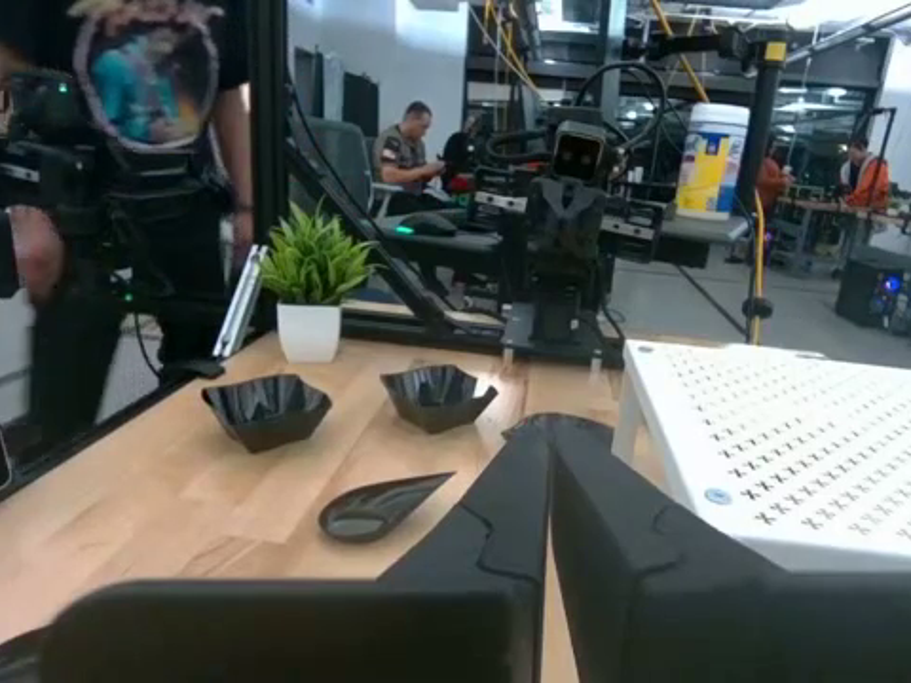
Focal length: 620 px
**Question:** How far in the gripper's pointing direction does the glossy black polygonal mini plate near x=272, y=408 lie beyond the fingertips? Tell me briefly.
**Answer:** About 0.354 m.

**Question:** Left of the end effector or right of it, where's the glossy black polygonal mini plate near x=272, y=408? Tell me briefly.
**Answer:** Left for the glossy black polygonal mini plate near x=272, y=408.

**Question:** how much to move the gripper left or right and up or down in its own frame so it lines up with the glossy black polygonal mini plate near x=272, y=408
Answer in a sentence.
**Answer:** To line the gripper up with the glossy black polygonal mini plate near x=272, y=408 in its own frame, it should move 0.189 m to the left and 0.168 m down.

